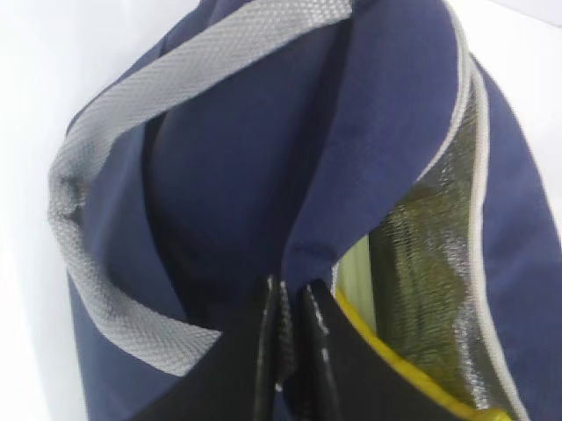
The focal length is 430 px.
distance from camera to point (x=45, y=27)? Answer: Maybe 20.8 cm.
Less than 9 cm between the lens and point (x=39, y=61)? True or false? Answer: False.
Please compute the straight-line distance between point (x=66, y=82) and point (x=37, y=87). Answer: roughly 1.3 cm
